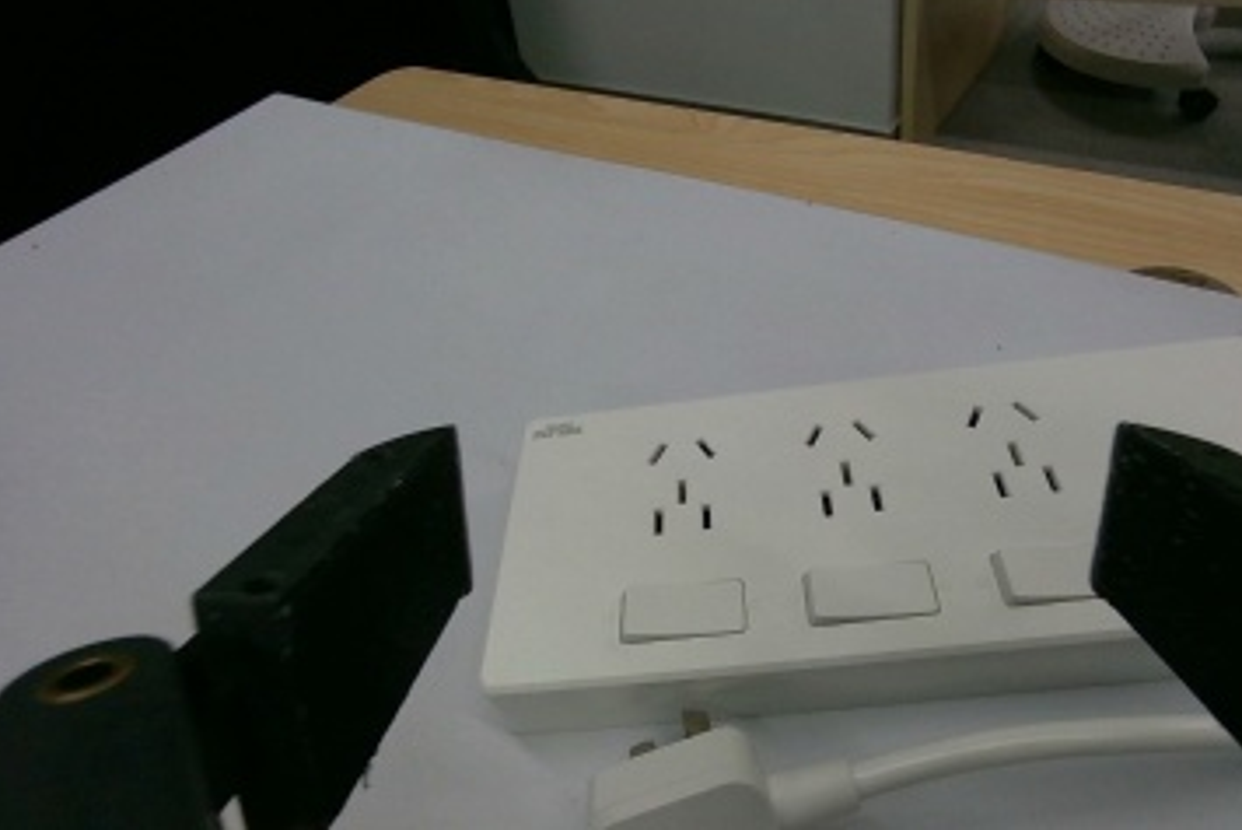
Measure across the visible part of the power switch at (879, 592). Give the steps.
Actual span ≈ 2.9 cm
Edges: (806, 598), (931, 588)
Span in pixels = √((931 − 806)² + (598 − 588)²) = 125 px
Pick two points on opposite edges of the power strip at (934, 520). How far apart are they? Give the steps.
Actual span ≈ 8.6 cm
Edges: (918, 377), (954, 693)
Span in pixels = √((954 − 918)² + (693 − 377)²) = 318 px
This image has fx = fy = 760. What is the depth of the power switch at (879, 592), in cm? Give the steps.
Depth = focal length × actual span ÷ span in pixels = 760 × 2.9 ÷ 125 = 17.6 cm
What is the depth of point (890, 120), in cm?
141.4
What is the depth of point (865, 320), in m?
0.277
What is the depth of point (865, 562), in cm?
18.2
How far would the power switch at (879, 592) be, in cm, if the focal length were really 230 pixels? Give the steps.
Depth = focal length × actual span ÷ span in pixels = 230 × 2.9 ÷ 125 = 5.3 cm
